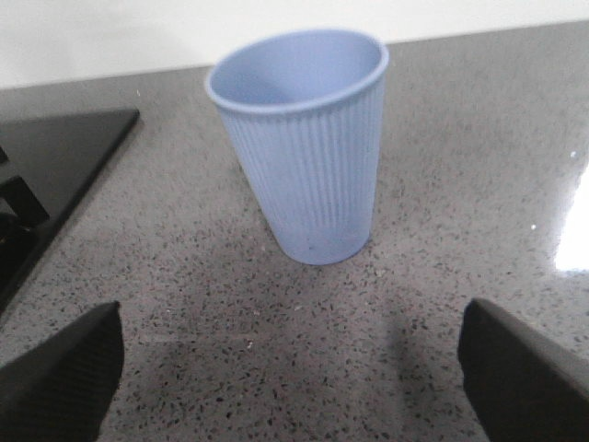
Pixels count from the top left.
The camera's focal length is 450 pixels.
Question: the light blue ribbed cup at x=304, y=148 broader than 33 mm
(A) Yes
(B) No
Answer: (A) Yes

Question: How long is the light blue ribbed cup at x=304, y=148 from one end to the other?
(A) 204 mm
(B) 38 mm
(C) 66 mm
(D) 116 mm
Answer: (D) 116 mm

